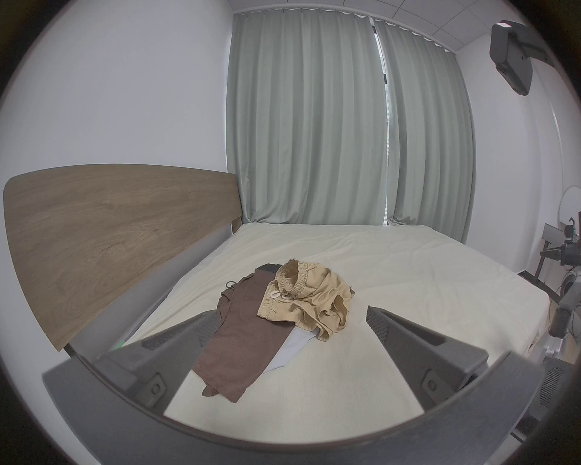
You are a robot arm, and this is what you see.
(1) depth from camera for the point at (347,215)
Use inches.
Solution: 58.6 in.
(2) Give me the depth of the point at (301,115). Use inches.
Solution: 46.4 in.
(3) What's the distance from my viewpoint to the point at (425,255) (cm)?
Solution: 76.4 cm.
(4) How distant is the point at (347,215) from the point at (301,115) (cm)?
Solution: 102.5 cm.
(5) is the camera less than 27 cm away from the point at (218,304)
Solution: No.
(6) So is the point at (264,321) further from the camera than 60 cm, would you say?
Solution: No.
